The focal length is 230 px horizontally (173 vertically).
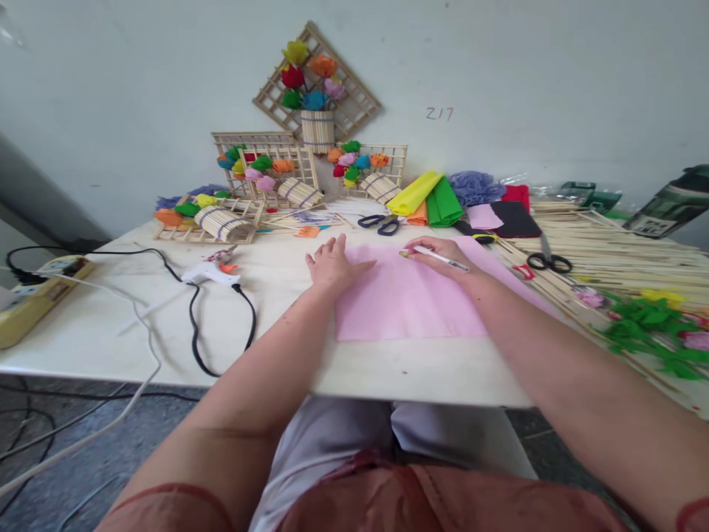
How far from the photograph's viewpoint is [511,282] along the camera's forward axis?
0.378 m

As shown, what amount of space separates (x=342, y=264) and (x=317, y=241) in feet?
0.625

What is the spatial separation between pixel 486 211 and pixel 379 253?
0.300 metres

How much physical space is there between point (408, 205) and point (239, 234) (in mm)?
395

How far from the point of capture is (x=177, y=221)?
1.510ft

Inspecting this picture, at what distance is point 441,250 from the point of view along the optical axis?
13.88 inches

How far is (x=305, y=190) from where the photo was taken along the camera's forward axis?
0.586m

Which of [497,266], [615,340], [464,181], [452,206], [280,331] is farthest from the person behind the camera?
[464,181]

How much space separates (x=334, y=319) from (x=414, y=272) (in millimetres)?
177

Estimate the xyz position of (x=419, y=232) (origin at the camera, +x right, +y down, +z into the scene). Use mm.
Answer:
(149, -101, 528)

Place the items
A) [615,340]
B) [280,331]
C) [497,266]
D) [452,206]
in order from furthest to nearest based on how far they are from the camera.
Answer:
[452,206] → [497,266] → [615,340] → [280,331]

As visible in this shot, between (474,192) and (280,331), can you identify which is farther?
(474,192)

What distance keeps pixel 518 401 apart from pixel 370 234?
41.3cm

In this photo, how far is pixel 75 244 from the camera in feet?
3.387

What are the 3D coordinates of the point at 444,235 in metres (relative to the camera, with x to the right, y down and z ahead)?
(0.199, -0.090, 0.511)

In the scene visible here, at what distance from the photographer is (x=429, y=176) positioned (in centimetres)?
63.3

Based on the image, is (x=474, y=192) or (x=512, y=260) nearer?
(x=512, y=260)

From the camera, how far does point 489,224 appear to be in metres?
0.490

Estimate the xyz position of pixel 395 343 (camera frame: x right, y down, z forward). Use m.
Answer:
(0.051, 0.127, 0.289)

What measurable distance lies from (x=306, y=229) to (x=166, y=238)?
283 millimetres

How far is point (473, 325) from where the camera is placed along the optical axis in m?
0.313

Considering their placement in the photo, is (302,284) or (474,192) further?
(474,192)

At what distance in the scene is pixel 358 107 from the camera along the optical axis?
0.544 meters
